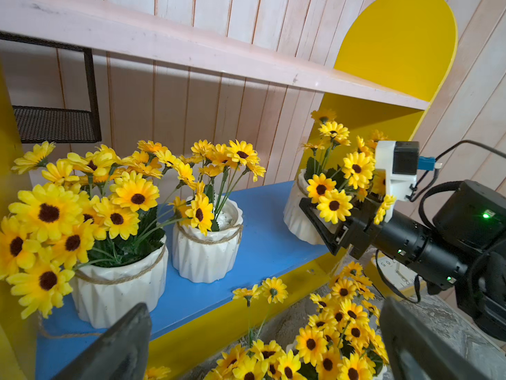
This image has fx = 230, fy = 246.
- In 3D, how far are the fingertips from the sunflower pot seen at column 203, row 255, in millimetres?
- approx 204 millimetres
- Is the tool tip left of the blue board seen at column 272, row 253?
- Yes.
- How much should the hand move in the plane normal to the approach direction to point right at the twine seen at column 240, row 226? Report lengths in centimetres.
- The alignment correction needed for the twine seen at column 240, row 226 in the tool frame is 3.2 centimetres to the left and 9.9 centimetres down.
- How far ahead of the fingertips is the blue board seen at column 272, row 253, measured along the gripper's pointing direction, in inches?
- It's 8.7 inches.
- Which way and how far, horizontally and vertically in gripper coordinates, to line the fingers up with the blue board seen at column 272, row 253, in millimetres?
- In the gripper frame, pointing the fingers straight at the blue board seen at column 272, row 253 calls for a shift of 11 millimetres to the right and 186 millimetres down.
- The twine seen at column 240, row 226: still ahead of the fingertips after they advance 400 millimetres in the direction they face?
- No.
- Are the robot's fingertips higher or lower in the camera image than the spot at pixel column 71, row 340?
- The robot's fingertips are higher in the camera image.
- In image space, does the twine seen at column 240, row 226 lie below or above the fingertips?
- The twine seen at column 240, row 226 appears above the fingertips in the frame.
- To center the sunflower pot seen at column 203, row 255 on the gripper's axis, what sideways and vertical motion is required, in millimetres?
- It's 75 millimetres to the left and 117 millimetres down.
